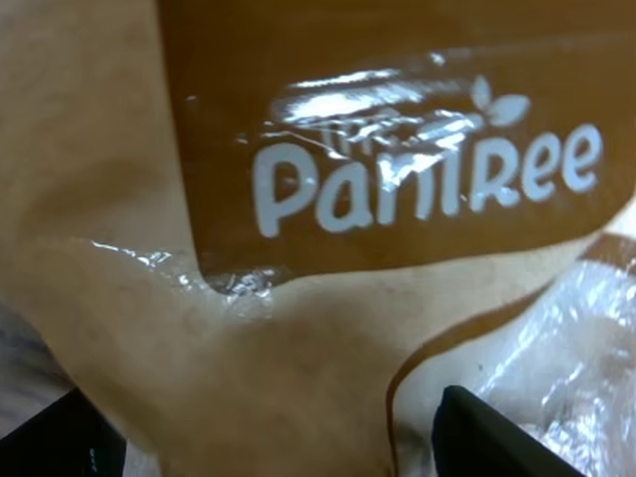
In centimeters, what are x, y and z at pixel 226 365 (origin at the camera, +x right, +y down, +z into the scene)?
(-1.6, 2.1, 8.6)

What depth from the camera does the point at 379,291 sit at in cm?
9.5

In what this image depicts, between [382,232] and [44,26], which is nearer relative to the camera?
[44,26]

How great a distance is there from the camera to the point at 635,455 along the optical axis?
5.07 inches

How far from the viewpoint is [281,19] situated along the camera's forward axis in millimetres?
80

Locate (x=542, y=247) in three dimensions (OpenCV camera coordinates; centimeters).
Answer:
(4.5, 0.2, 10.7)

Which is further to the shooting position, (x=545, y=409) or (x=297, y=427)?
(x=545, y=409)

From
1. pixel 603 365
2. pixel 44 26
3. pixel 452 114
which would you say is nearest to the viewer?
pixel 44 26

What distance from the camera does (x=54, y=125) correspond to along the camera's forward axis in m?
0.074

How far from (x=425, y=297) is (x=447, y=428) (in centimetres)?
2.3

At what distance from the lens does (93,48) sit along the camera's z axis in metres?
0.073

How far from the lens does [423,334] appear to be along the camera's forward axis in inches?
3.88

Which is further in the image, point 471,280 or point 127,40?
point 471,280

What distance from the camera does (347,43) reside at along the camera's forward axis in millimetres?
85

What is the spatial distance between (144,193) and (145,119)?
1.2 centimetres

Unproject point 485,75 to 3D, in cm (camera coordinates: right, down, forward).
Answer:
(3.0, -2.9, 9.3)

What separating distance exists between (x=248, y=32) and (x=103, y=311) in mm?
50

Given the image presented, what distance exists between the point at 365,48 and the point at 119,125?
0.042 metres

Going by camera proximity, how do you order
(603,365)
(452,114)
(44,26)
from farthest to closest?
1. (603,365)
2. (452,114)
3. (44,26)

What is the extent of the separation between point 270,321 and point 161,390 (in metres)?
0.021

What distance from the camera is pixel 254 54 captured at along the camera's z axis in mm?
80

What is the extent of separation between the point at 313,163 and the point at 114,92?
0.034 meters

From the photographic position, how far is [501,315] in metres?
0.105
